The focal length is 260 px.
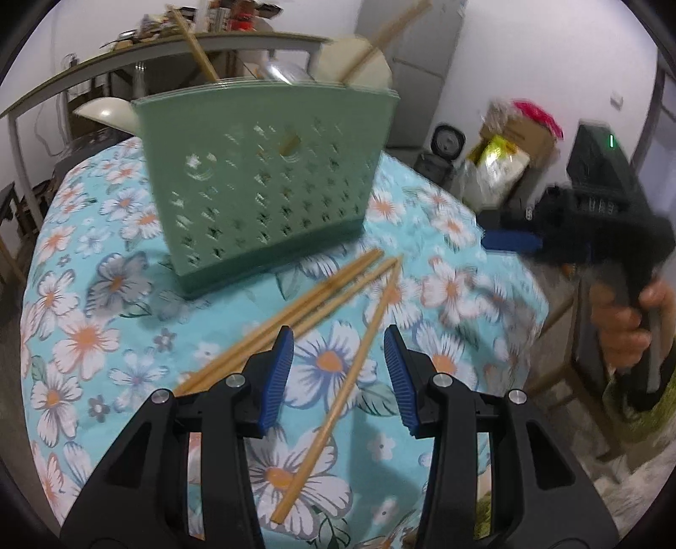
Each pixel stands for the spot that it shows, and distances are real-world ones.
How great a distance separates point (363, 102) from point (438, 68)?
2.215 meters

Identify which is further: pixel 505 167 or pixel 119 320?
pixel 505 167

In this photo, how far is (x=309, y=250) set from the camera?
22.5 cm

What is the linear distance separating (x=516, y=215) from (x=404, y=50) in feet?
6.359

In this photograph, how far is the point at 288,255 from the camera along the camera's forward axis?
0.699 feet

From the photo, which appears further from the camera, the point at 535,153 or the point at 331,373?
the point at 535,153

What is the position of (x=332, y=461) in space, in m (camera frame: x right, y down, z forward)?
(-0.004, 0.107, 0.114)

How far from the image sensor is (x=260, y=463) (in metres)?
0.107

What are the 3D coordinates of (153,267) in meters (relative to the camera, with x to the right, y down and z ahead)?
(-0.156, -0.001, 0.177)

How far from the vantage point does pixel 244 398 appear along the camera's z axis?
0.070 m

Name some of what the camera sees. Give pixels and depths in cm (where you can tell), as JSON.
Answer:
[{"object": "green holder", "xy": [262, 178], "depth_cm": 15.3}, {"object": "loose chopstick", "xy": [349, 384], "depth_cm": 15.0}, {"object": "floral cloth", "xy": [106, 338]}]

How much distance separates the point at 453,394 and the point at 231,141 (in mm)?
155

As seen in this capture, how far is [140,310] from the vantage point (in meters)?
0.149

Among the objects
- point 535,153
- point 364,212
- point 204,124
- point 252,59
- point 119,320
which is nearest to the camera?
point 204,124

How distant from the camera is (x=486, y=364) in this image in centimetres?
17.9

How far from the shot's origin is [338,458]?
11.6 centimetres

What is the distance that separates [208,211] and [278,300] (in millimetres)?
79

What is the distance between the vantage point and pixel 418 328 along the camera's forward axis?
0.190m
